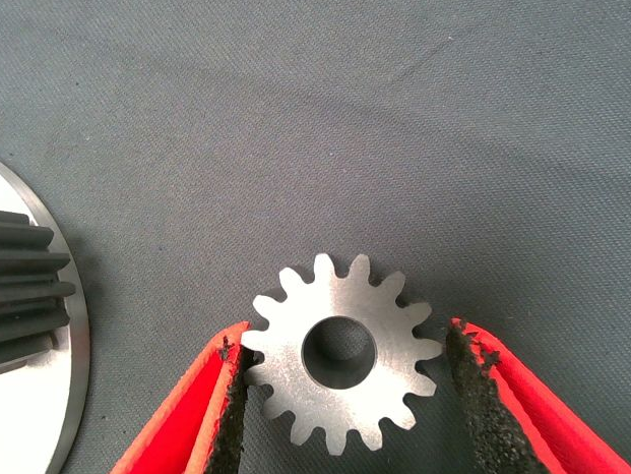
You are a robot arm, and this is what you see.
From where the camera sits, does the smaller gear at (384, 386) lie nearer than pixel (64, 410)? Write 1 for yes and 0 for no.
1
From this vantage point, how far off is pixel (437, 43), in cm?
Estimated at 11.1 cm.
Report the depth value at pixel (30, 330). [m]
About 0.095 m from the camera.
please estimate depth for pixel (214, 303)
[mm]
Its depth is about 112 mm.
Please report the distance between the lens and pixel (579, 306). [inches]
Maybe 4.1 in.
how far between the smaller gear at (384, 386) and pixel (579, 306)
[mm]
It's about 62 mm.
